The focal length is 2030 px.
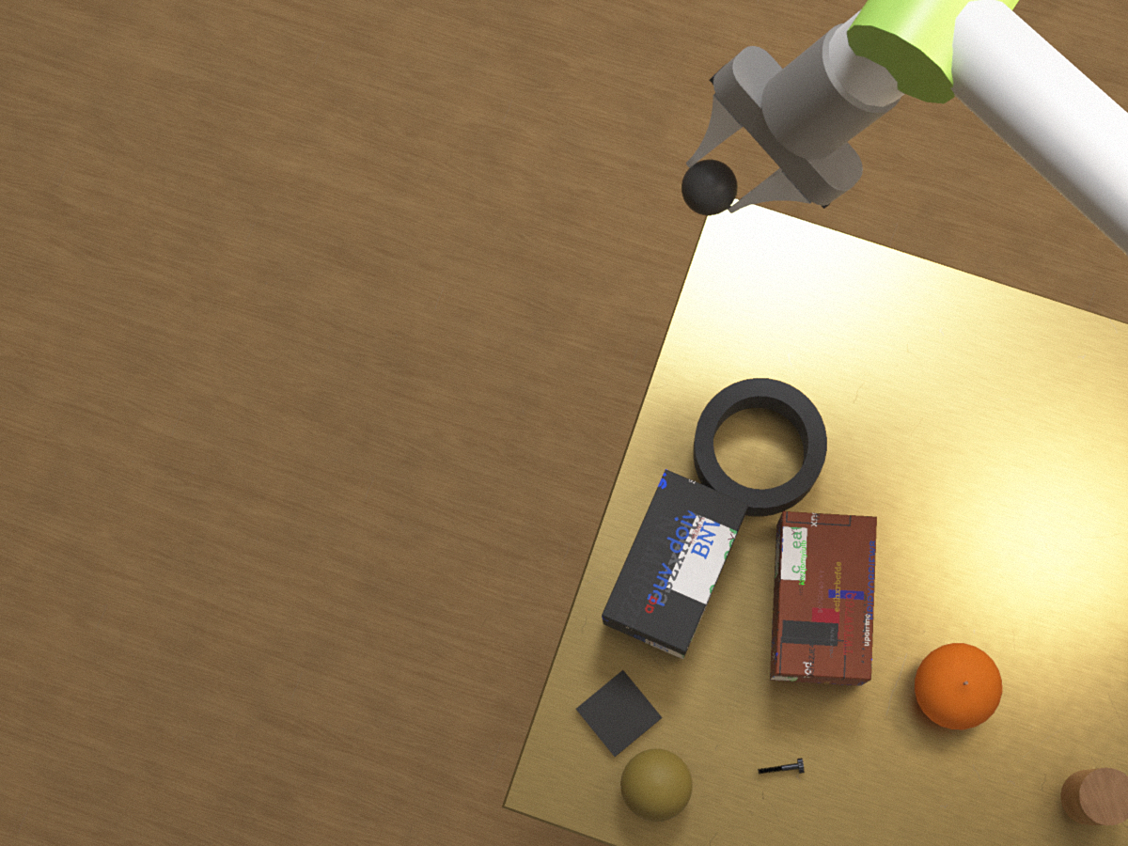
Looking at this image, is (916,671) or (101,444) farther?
(101,444)

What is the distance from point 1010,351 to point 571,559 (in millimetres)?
1006

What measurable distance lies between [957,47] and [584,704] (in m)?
0.662

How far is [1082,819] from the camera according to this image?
1.569 m

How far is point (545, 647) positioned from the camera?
2.570 metres

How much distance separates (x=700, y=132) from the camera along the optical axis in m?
2.693

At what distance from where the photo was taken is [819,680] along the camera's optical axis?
159.8cm

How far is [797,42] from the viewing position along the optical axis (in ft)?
8.897

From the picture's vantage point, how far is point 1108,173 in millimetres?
1142

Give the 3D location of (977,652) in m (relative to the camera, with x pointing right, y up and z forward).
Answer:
(0.322, -0.179, 1.584)

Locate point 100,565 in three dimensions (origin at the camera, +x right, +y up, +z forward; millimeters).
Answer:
(-597, -183, 2612)

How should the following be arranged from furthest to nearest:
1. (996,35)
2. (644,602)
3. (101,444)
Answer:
(101,444) → (644,602) → (996,35)

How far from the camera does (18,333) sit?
2675 mm

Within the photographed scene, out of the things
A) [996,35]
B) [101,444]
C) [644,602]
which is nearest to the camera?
[996,35]

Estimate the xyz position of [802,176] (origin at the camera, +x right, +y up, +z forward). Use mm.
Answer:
(158, 164, 1349)

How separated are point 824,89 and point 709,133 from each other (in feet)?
0.445

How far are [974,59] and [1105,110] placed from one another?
8.2cm

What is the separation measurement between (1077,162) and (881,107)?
16.6cm

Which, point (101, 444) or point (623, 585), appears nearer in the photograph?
point (623, 585)

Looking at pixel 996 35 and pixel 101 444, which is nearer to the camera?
pixel 996 35

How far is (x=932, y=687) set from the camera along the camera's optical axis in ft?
5.169

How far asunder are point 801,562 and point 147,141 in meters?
1.446

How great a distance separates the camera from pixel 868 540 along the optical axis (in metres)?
1.579
